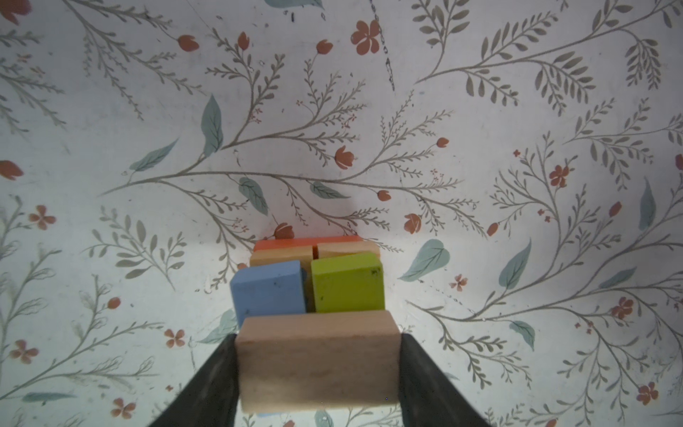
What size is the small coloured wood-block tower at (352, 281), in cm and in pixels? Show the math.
Real span ≈ 2.9 cm
Opposite edges: (313, 284), (382, 280)
Apparent span = √((382 − 313)² + (284 − 280)²) = 69 px
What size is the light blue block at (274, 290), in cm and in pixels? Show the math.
Real span ≈ 2.9 cm
Opposite edges: (233, 299), (303, 285)
Apparent span = √((303 − 233)² + (299 − 285)²) = 71 px
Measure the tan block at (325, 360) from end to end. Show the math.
Real span ≈ 5.8 cm
Opposite edges: (238, 366), (398, 356)
Apparent span = √((398 − 238)² + (366 − 356)²) = 160 px
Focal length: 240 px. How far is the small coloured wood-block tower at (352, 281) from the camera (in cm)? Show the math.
Distance = focal length × real span ÷ apparent span = 240 × 2.9 ÷ 69 = 10.1 cm
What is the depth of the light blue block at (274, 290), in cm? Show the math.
Distance = focal length × real span ÷ apparent span = 240 × 2.9 ÷ 71 = 9.8 cm
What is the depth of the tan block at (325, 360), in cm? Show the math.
Distance = focal length × real span ÷ apparent span = 240 × 5.8 ÷ 160 = 8.7 cm
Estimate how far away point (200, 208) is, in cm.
13.4
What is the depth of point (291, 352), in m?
0.09
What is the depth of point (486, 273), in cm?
15.4
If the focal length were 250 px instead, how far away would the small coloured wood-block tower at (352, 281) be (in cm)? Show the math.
Distance = focal length × real span ÷ apparent span = 250 × 2.9 ÷ 69 = 10.5 cm
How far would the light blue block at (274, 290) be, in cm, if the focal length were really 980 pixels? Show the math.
Distance = focal length × real span ÷ apparent span = 980 × 2.9 ÷ 71 = 40.0 cm
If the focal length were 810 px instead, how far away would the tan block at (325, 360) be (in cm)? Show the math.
Distance = focal length × real span ÷ apparent span = 810 × 5.8 ÷ 160 = 29.4 cm
